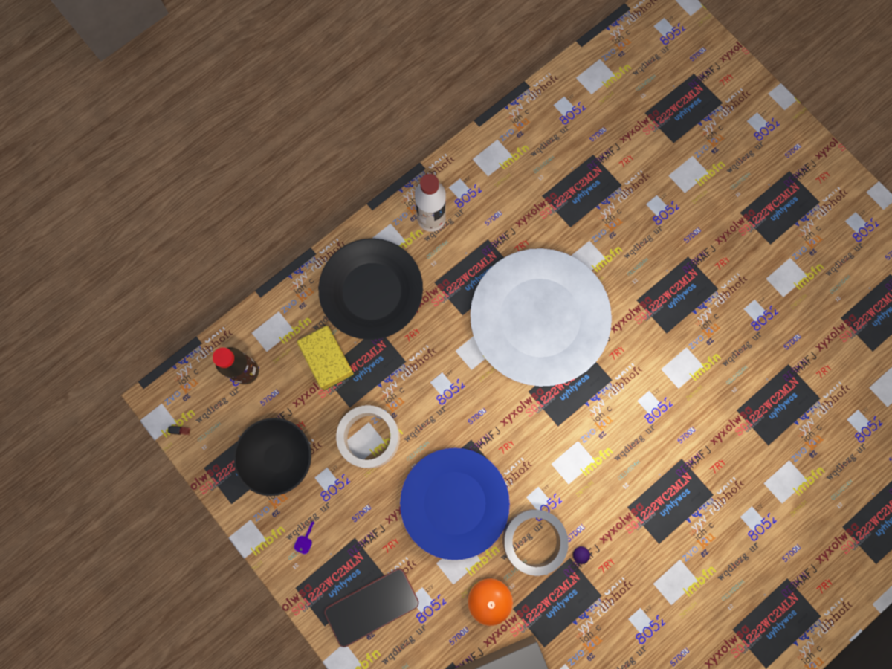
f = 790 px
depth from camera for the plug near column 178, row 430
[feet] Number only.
4.3
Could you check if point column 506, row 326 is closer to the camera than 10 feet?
Yes.
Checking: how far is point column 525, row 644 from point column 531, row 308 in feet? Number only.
1.8
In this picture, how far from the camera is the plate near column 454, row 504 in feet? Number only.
4.3
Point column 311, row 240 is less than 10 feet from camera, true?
Yes.
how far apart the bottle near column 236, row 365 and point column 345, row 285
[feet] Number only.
0.8
